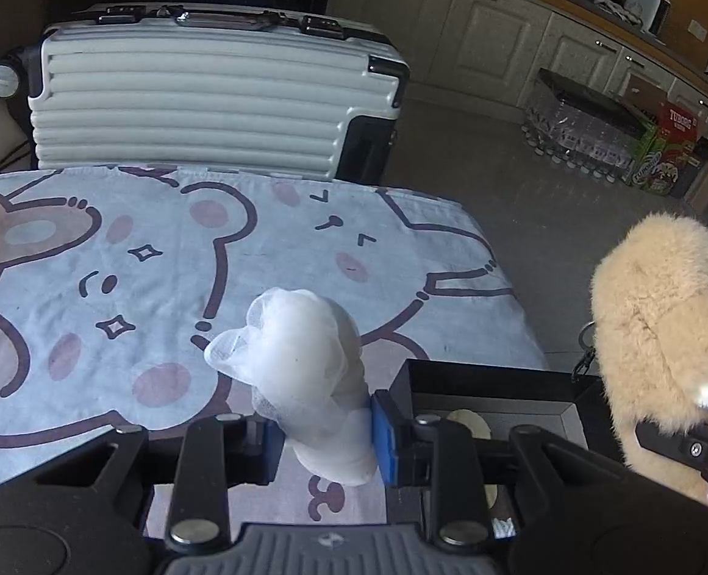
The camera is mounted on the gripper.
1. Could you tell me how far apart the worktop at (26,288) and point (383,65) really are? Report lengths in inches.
Straight line: 18.6 inches.
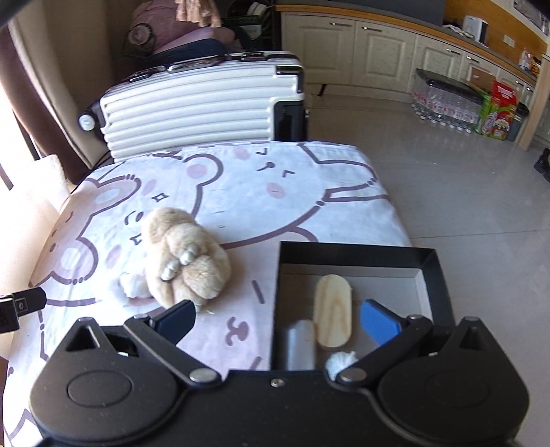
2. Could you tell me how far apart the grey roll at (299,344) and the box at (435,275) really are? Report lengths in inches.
Straight line: 7.3 inches.
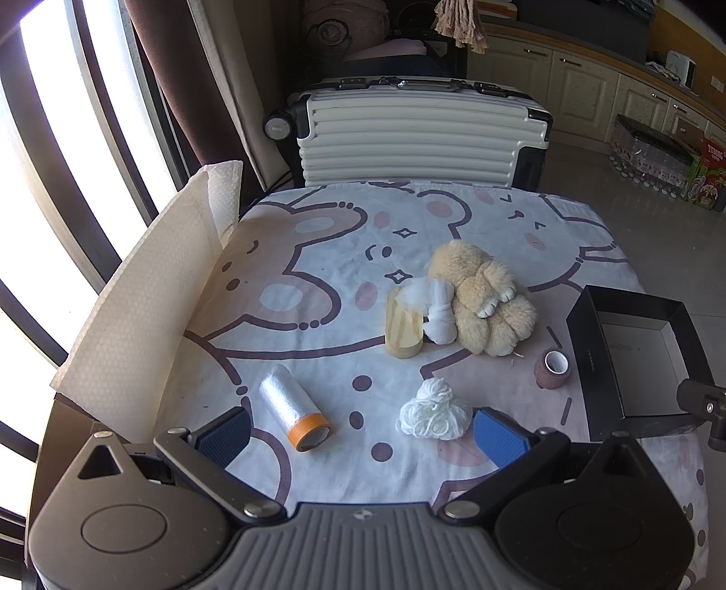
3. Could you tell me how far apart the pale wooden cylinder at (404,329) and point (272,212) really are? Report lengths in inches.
Straight line: 14.8 inches.
